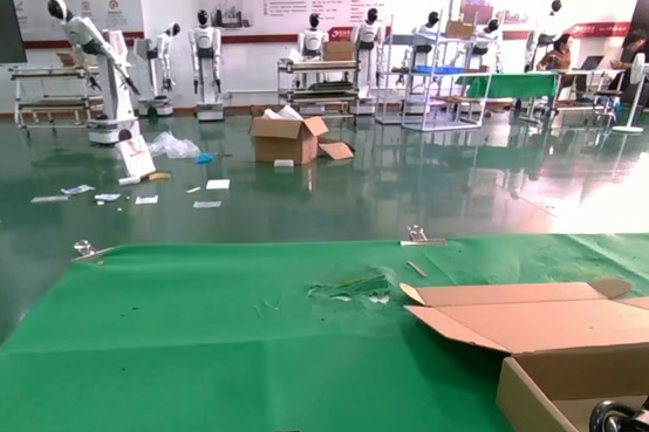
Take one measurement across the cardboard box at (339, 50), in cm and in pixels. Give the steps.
Actual span ≈ 31.4 cm
Opposite edges: (325, 50), (354, 50)
Span in pixels = 354 - 325 = 29 px
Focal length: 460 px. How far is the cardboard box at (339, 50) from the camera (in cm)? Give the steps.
Depth = focal length * actual span / span in pixels = 460 * 31.4 / 29 = 498.1 cm
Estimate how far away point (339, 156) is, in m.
4.052
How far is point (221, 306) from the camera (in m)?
0.581
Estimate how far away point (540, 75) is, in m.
4.761
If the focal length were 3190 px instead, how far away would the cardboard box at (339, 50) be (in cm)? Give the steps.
Depth = focal length * actual span / span in pixels = 3190 * 31.4 / 29 = 3454.0 cm
